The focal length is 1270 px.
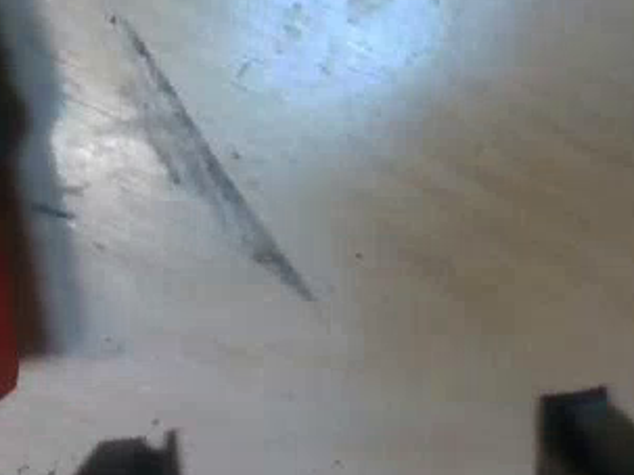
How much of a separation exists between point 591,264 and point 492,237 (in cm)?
1.9

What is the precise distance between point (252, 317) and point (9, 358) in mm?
48

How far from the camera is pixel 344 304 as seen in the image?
0.255m

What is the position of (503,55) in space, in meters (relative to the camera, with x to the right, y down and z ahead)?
(0.035, -0.034, 0.239)

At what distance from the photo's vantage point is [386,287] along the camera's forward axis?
0.830 ft

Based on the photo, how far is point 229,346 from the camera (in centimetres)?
26.1

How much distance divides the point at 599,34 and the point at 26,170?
0.381 feet

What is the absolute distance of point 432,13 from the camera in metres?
0.240

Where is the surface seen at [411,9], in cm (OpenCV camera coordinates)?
(1.8, -4.3, 24.0)

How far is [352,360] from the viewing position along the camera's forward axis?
0.845ft

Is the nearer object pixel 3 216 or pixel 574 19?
pixel 574 19

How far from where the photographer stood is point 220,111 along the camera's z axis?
0.822 feet

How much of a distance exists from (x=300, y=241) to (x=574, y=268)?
0.054 metres

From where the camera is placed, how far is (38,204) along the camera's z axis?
0.261 meters

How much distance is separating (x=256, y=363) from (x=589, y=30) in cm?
9.3

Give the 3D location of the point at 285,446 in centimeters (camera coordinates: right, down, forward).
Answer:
(-0.6, 4.3, 26.4)

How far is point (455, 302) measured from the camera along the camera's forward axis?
0.824 feet

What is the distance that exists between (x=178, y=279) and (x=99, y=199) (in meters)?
0.023

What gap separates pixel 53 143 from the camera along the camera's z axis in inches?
10.14
